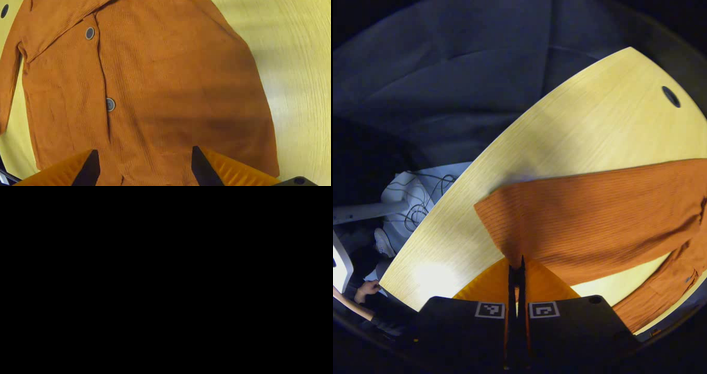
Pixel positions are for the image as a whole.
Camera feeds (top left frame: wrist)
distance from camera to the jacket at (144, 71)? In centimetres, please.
Its depth is about 26.6 centimetres.
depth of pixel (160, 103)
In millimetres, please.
Roughly 262 millimetres from the viewpoint.
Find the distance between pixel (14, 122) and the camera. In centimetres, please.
It's 41.2 centimetres away.
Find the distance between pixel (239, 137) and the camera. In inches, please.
Roughly 9.0 inches.
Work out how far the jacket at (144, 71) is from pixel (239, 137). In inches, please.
I get 6.4 inches.
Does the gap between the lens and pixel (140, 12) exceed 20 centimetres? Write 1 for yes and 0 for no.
1
